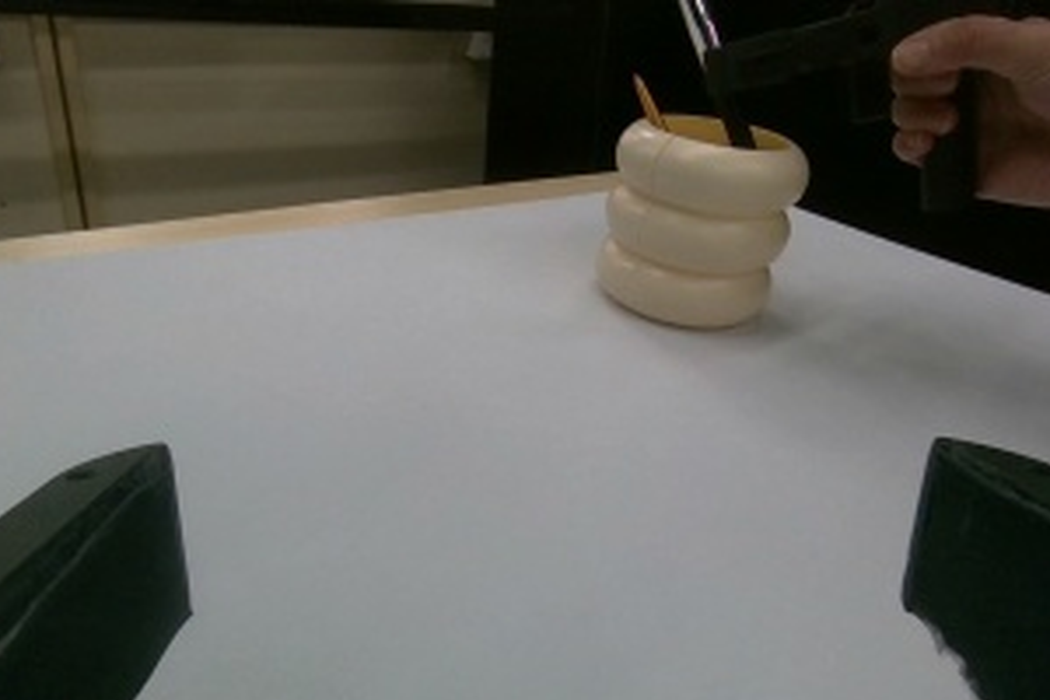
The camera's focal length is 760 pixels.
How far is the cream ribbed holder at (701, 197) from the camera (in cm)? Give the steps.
Physical size ~ 9.7 cm
Edges: (606, 204), (785, 240)
Apparent size = sqrt((785 - 606)**2 + (240 - 204)**2) = 183 px
Depth = focal length * physical size / apparent size = 760 * 9.7 / 183 = 40.3 cm
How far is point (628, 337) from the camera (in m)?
0.409
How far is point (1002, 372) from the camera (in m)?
0.421
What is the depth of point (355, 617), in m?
0.225
